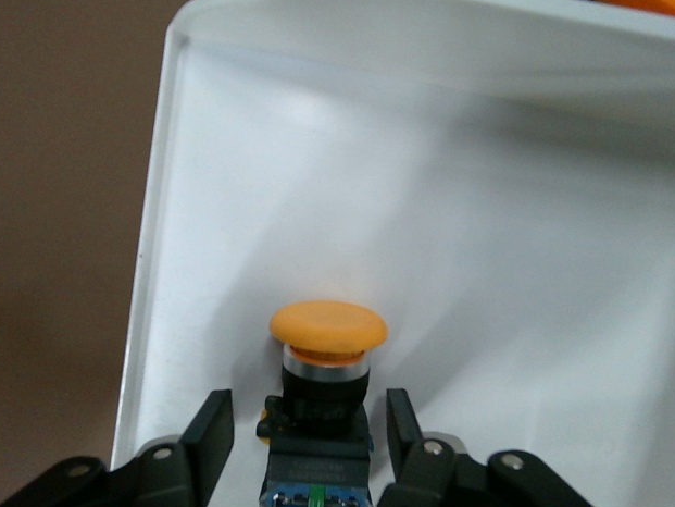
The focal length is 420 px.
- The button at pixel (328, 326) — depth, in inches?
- I'd say 5.5 inches.
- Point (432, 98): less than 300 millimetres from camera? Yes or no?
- Yes.
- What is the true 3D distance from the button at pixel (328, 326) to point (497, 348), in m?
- It comes to 0.072 metres.
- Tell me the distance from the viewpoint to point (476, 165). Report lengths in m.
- 0.156 metres or so.
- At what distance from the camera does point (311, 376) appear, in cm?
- Point (311, 376) sits about 14.1 centimetres away.
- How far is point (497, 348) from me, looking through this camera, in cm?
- It's about 16.6 centimetres away.
